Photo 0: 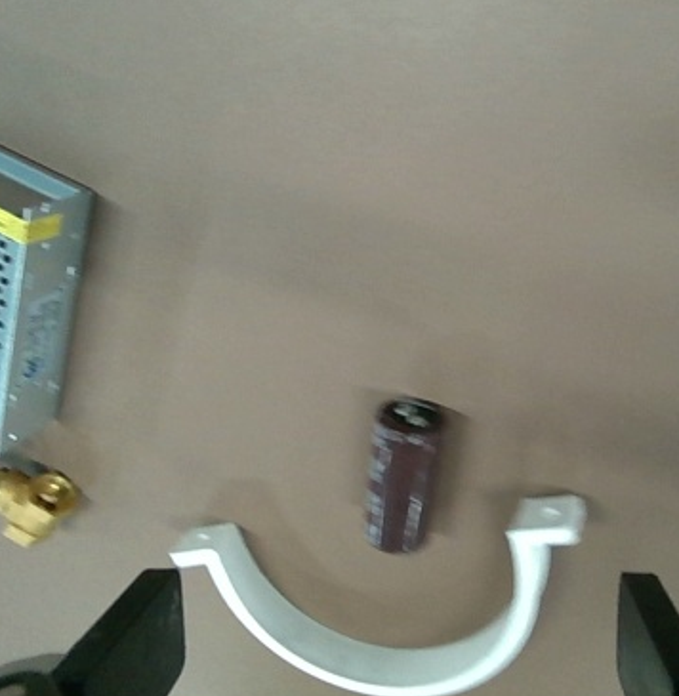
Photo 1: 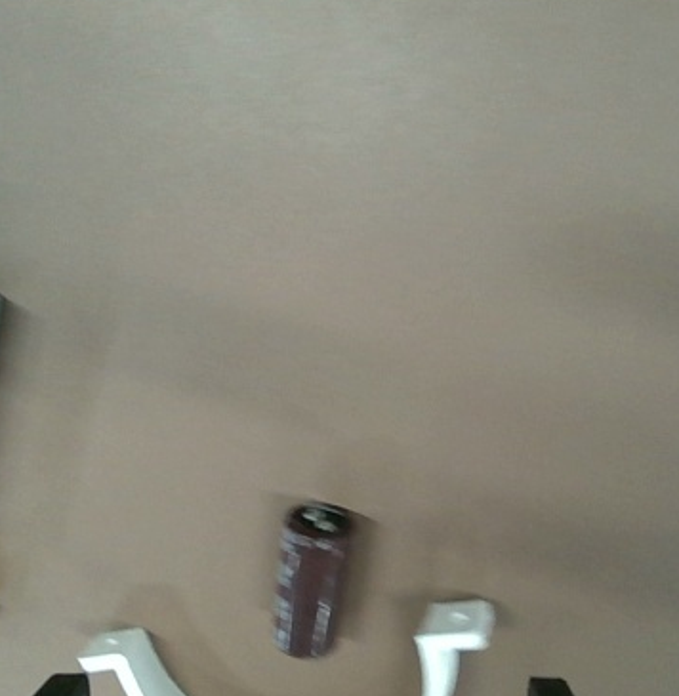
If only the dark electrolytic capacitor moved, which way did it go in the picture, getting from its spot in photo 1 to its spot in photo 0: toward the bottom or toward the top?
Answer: toward the top
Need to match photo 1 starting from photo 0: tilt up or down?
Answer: up
